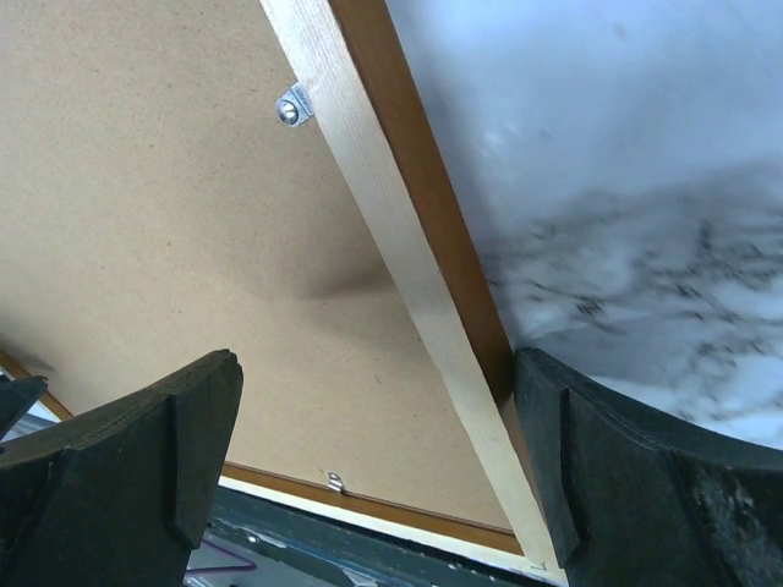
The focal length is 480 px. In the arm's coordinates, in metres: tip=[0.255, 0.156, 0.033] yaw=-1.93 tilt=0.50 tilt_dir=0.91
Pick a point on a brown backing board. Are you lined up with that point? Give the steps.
Brown backing board: at (180, 226)
Going straight down, the gripper lands at: (395, 330)
Offset right in the picture ~ -0.088 m
Offset up in the picture ~ 0.017 m
Picture right, in the arm's axes = (cos(yaw), sin(yaw)) = (cos(-1.93), sin(-1.93)) = (-0.352, -0.936)
Picture up, in the arm's axes = (-sin(yaw), cos(yaw)) = (0.936, -0.352)
Move = offset right * picture right + offset up * picture up = -0.088 * (-0.352, -0.936) + 0.017 * (0.936, -0.352) = (0.047, 0.076) m
Target = tip + move = (0.255, 0.156) + (0.047, 0.076) = (0.302, 0.232) m
Length of the move = sqrt(0.047**2 + 0.076**2) = 0.089 m
Lined up (within 0.02 m)? 0.089 >= 0.02, so no
